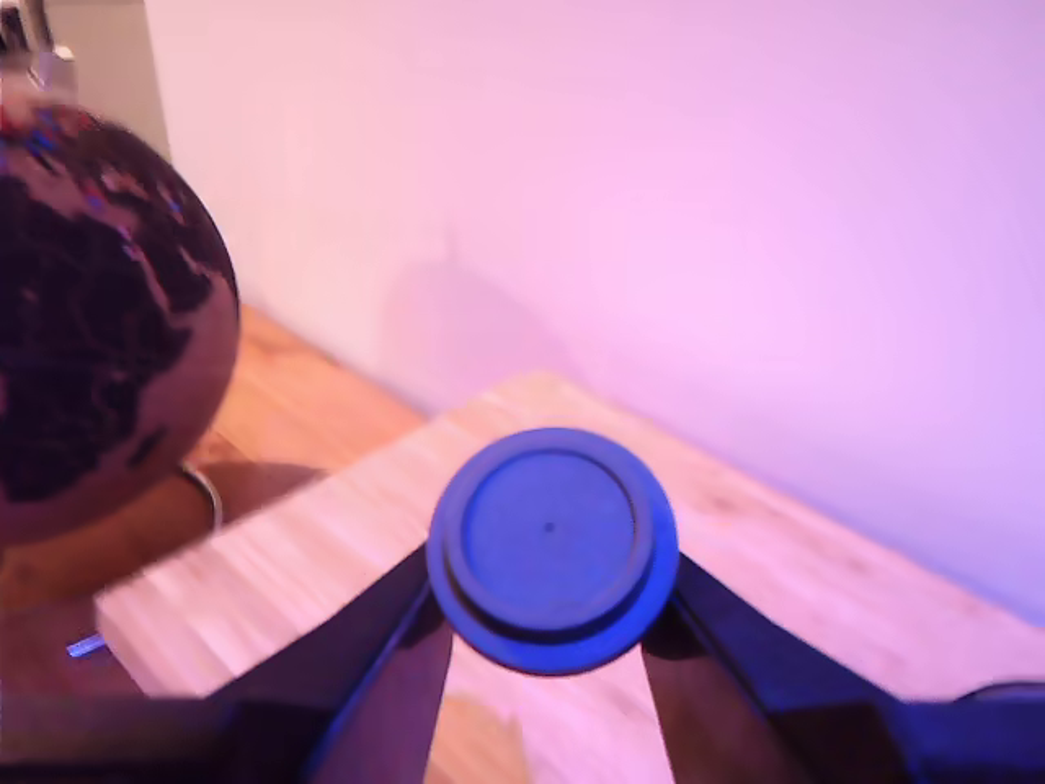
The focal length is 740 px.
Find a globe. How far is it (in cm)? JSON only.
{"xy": [92, 312], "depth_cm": 34.6}
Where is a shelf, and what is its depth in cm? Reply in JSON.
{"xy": [784, 574], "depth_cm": 35.3}
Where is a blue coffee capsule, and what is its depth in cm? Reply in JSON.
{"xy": [552, 549], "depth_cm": 10.2}
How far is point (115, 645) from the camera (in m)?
0.293
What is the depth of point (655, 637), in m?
0.112
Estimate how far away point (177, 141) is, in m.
0.792
